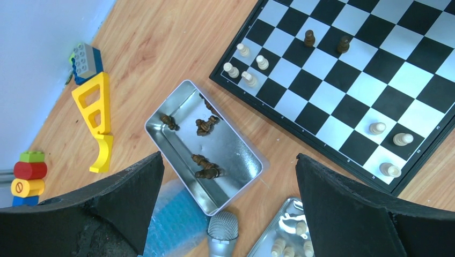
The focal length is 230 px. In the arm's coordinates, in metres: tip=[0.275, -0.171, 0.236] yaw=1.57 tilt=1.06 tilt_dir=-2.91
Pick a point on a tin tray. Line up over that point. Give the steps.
Tin tray: pixel (177, 156)
Going straight down, the gripper lands at: (284, 159)
Gap right in the image ≈ -0.184 m
Gap up in the image ≈ 0.005 m
Image right, in the arm's axes = (cos(yaw), sin(yaw)) = (cos(1.57), sin(1.57)) = (0.001, 1.000)
Image up, in the arm's axes = (-sin(yaw), cos(yaw)) = (-1.000, 0.001)
Move = gap right × image right + gap up × image up = -0.184 × (0.001, 1.000) + 0.005 × (-1.000, 0.001) = (-0.005, -0.184) m
Target = tip + move = (0.275, -0.171) + (-0.005, -0.184) = (0.270, -0.355) m
Distance to move = √((-0.005)² + (-0.184)²) = 0.184 m
Lined up already (within 0.02 m)? 0.184 ≥ 0.02, so no
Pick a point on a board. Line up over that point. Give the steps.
Board: pixel (343, 101)
Going straight down, the gripper lands at: (284, 159)
Gap right in the image ≈ 0.085 m
Gap up in the image ≈ 0.079 m
Image right, in the arm's axes = (cos(yaw), sin(yaw)) = (cos(1.57), sin(1.57)) = (0.001, 1.000)
Image up, in the arm's axes = (-sin(yaw), cos(yaw)) = (-1.000, 0.001)
Move = gap right × image right + gap up × image up = 0.085 × (0.001, 1.000) + 0.079 × (-1.000, 0.001) = (-0.079, 0.085) m
Target = tip + move = (0.275, -0.171) + (-0.079, 0.085) = (0.196, -0.086) m
Distance to move = √((-0.079)² + 0.085²) = 0.116 m
Lined up already (within 0.02 m)? 0.116 ≥ 0.02, so no
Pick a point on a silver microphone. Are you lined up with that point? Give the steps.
Silver microphone: pixel (222, 231)
Going straight down, the gripper lands at: (284, 159)
Gap right in the image ≈ -0.083 m
Gap up in the image ≈ -0.105 m
Image right, in the arm's axes = (cos(yaw), sin(yaw)) = (cos(1.57), sin(1.57)) = (0.001, 1.000)
Image up, in the arm's axes = (-sin(yaw), cos(yaw)) = (-1.000, 0.001)
Move = gap right × image right + gap up × image up = -0.083 × (0.001, 1.000) + (-0.105) × (-1.000, 0.001) = (0.105, -0.083) m
Target = tip + move = (0.275, -0.171) + (0.105, -0.083) = (0.380, -0.254) m
Distance to move = √(0.105² + (-0.083)²) = 0.134 m
Lined up (within 0.02 m)? 0.134 ≥ 0.02, so no
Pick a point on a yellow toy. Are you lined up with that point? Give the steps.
Yellow toy: pixel (98, 117)
Going straight down, the gripper lands at: (284, 159)
Gap right in the image ≈ -0.383 m
Gap up in the image ≈ 0.086 m
Image right, in the arm's axes = (cos(yaw), sin(yaw)) = (cos(1.57), sin(1.57)) = (0.001, 1.000)
Image up, in the arm's axes = (-sin(yaw), cos(yaw)) = (-1.000, 0.001)
Move = gap right × image right + gap up × image up = -0.383 × (0.001, 1.000) + 0.086 × (-1.000, 0.001) = (-0.086, -0.383) m
Target = tip + move = (0.275, -0.171) + (-0.086, -0.383) = (0.189, -0.554) m
Distance to move = √((-0.086)² + (-0.383)²) = 0.393 m
Lined up (within 0.02 m)? 0.393 ≥ 0.02, so no
